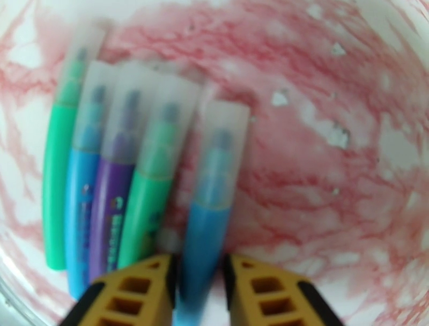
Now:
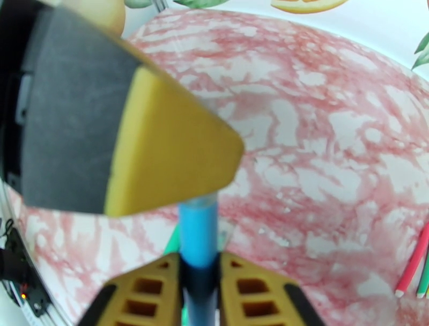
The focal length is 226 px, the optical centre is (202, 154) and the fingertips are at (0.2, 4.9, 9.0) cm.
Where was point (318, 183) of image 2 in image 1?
[386, 12]
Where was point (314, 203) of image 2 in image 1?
[387, 50]
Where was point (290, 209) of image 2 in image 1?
[345, 50]
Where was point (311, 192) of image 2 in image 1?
[377, 24]
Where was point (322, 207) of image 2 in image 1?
[400, 64]
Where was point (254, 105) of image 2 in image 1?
out of view
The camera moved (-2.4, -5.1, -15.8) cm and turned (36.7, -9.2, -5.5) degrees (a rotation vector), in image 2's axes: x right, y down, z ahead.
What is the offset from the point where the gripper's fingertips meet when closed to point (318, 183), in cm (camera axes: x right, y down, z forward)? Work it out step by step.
In image 1: (386, 12)
Lens distortion: too large to triangulate
Depth ≈ 23.5 cm
Right of the camera ≈ 13.7 cm
Down from the camera ≈ 3.4 cm
From the fingertips = (right, down, depth) - fingertips = (13.7, 3.4, 23.5) - (0.2, 4.9, 9.0) = (13.5, -1.5, 14.5) cm
If I closed now, would that point be between the fingertips? no
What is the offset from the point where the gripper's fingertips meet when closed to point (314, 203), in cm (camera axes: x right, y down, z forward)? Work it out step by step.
In image 1: (387, 50)
Lens distortion: too large to triangulate
Depth ≈ 22.5 cm
Right of the camera ≈ 12.7 cm
Down from the camera ≈ 5.5 cm
From the fingertips = (right, down, depth) - fingertips = (12.7, 5.5, 22.5) - (0.2, 4.9, 9.0) = (12.5, 0.6, 13.5) cm
If I closed now, would that point be between the fingertips? no
